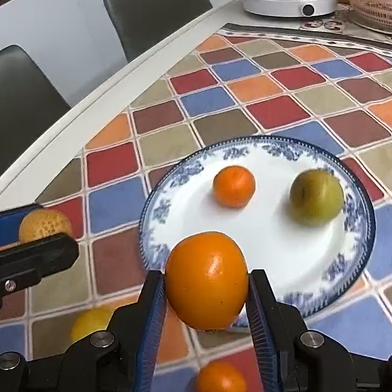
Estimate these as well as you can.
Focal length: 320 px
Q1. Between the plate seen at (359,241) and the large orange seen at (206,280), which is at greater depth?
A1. The plate

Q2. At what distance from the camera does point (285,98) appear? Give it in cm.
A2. 42.2 cm

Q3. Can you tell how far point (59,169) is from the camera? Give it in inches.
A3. 16.2 in

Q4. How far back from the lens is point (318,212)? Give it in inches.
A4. 9.8 in

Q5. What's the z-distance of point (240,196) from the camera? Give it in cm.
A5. 28.9 cm

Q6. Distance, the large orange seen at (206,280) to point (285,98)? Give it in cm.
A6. 37.7 cm

